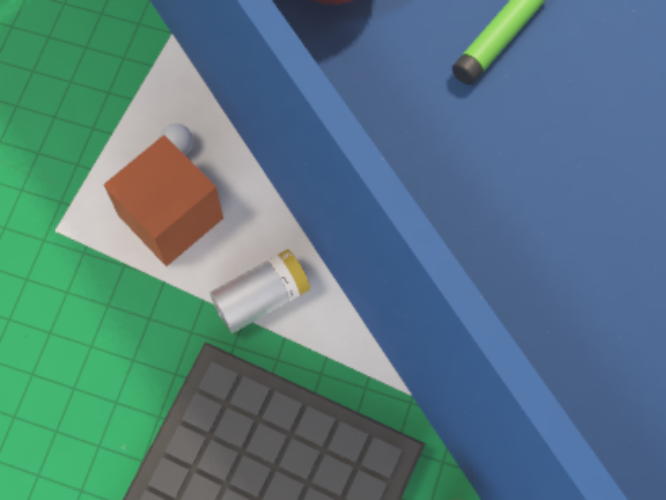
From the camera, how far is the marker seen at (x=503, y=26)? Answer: approximately 649 mm
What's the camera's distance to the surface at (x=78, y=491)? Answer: approximately 568 mm
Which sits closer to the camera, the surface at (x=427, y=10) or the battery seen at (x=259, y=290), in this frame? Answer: the battery seen at (x=259, y=290)
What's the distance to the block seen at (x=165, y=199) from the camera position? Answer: approximately 581 mm
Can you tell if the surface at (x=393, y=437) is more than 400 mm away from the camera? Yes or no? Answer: yes
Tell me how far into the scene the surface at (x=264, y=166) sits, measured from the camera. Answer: approximately 625 mm
